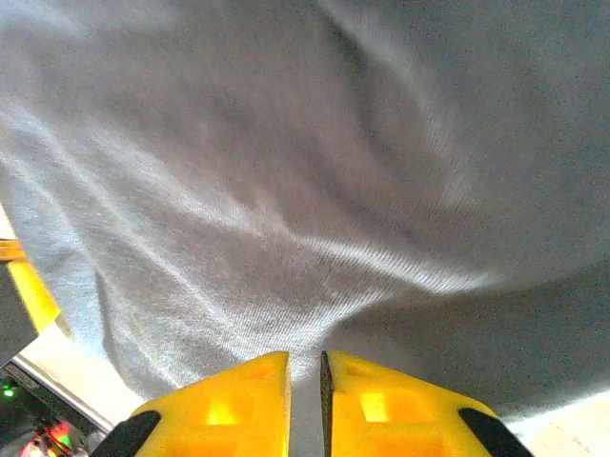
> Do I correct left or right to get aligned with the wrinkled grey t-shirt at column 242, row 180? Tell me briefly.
The wrinkled grey t-shirt at column 242, row 180? left.
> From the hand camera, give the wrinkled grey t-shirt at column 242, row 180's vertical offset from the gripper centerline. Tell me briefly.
Just 32 mm up.
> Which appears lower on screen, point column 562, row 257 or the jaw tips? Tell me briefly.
The jaw tips are lower in the shot.
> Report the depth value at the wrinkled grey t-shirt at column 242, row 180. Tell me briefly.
125 mm from the camera.
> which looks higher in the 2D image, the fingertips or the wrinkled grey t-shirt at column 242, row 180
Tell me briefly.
In the 2D image, the wrinkled grey t-shirt at column 242, row 180 appears higher than the fingertips.
